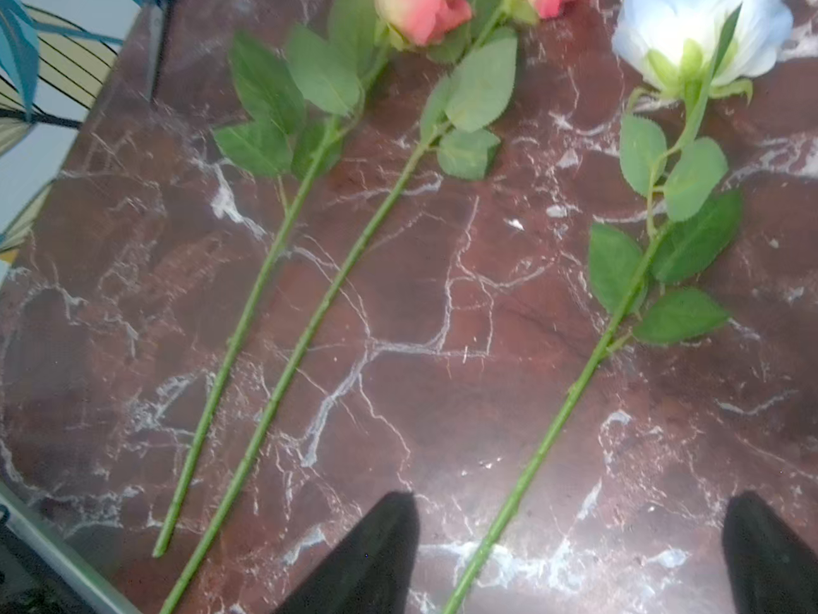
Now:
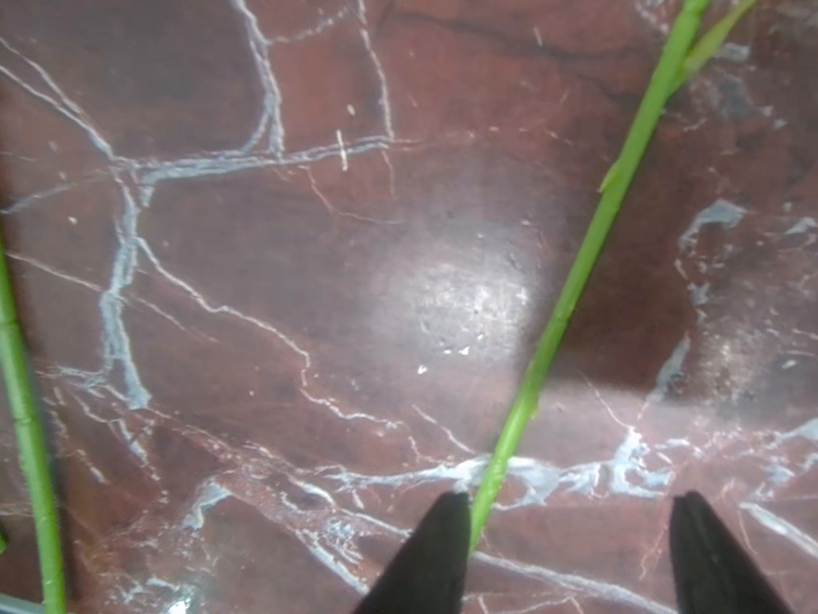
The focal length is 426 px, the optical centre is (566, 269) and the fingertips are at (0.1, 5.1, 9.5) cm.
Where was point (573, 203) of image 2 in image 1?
[556, 398]
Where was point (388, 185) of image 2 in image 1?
[479, 373]
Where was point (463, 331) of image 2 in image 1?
[491, 454]
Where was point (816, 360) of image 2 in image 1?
[664, 509]
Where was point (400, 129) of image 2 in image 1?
[491, 350]
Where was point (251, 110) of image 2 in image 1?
[435, 330]
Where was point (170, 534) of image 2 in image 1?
[271, 564]
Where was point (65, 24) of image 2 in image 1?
[379, 286]
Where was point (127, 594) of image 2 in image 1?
out of view
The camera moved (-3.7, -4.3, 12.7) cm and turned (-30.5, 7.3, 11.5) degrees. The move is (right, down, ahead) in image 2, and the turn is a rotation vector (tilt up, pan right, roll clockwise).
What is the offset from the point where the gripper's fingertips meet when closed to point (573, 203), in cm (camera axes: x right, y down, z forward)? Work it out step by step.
Match in image 1: (556, 398)
Lens distortion: small
Without the rotation = (556, 398) rotated by (30.5, -7.3, -11.5) degrees = (504, 172)
Parallax in x = 504 - 573 = -69 px
Pixels from centre = 504 - 566 = -62 px
Depth = (focal length * move right - pixels from centre * move ahead) / parallax = (426 * (-3.7) - (-62) * 12.7) / (-69) = (-1576.2 - (-787.4)) / (-69) = -788.8 / (-69) = 11.4 cm
Right of the camera = (x - centre x) * depth / focal length = (573 - 566) * 11.4 / 426 = 0.2 cm
Down from the camera = (y - centre y) * depth / focal length = (203 - 269) * 11.4 / 426 = -1.8 cm
From the fingertips = (right, down, depth) - fingertips = (0.2, -1.8, 11.4) - (0.1, 5.1, 9.5) = (0.1, -6.9, 1.9) cm
Would the fingertips close on that exact spot? no
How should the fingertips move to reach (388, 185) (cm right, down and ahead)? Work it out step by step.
Match in image 1: (479, 373)
Lens distortion: small, but non-square pixels can throw off triangulation
Estimated depth ≈ 11.2 cm
Right of the camera = (x - centre x) * depth / focal length = (388 - 566) * 11.2 / 426 = -4.7 cm
Down from the camera = (y - centre y) * depth / focal length = (185 - 269) * 11.2 / 426 = -2.2 cm
From the fingertips = (right, down, depth) - fingertips = (-4.7, -2.2, 11.2) - (0.1, 5.1, 9.5) = (-4.8, -7.3, 1.7) cm
Would the fingertips close on that exact spot? no
